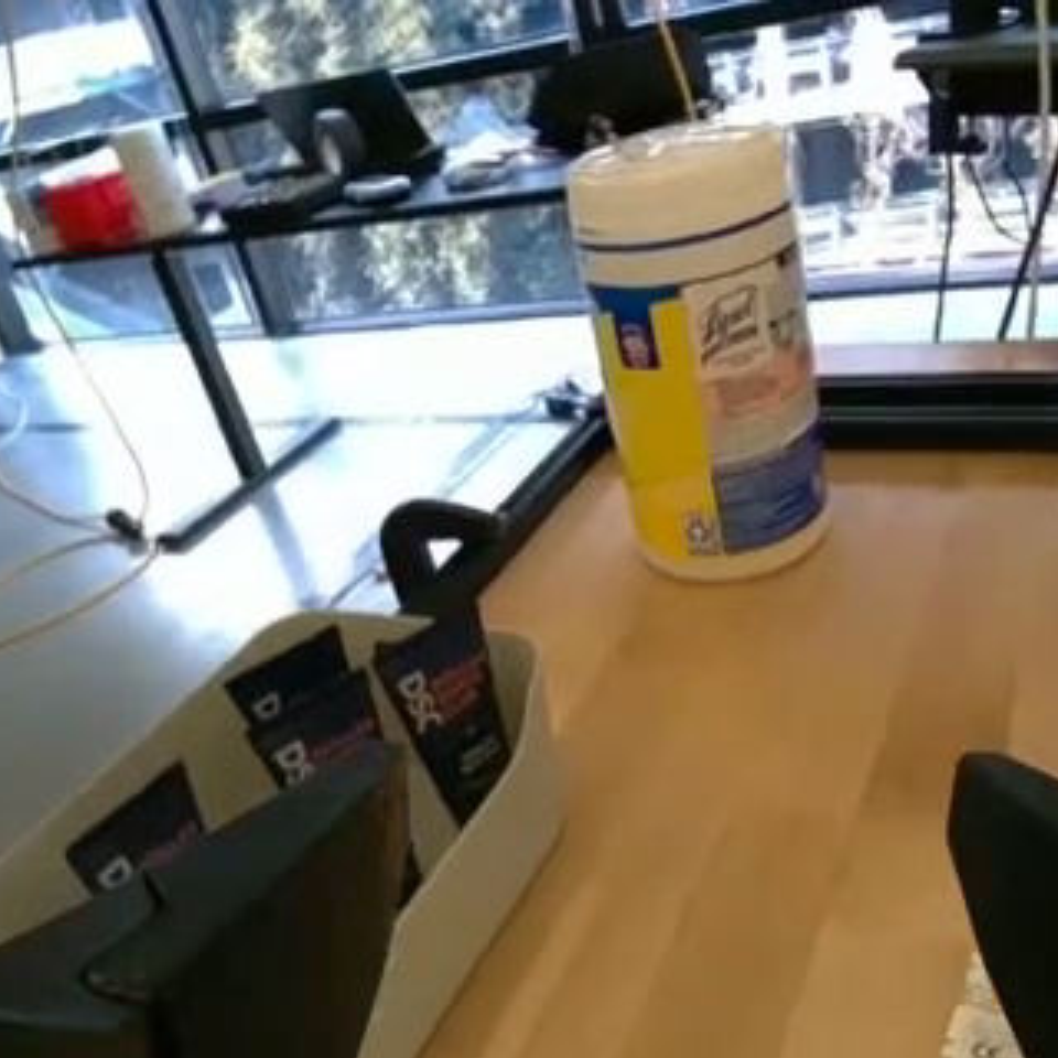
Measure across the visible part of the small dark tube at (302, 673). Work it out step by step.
True size ≈ 4.1 cm
Edges: (239, 707), (341, 653)
Size in the image = √((341 - 239)² + (707 - 653)²) = 115 px
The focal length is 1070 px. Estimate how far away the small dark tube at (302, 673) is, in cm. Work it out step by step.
Distance = focal length · true size / size in the image = 1070 · 4.1 / 115 = 38.1 cm
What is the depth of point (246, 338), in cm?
426.3
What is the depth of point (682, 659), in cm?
51.8
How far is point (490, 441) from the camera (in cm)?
294.6
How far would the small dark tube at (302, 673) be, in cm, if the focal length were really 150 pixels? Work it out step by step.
Distance = focal length · true size / size in the image = 150 · 4.1 / 115 = 5.3 cm
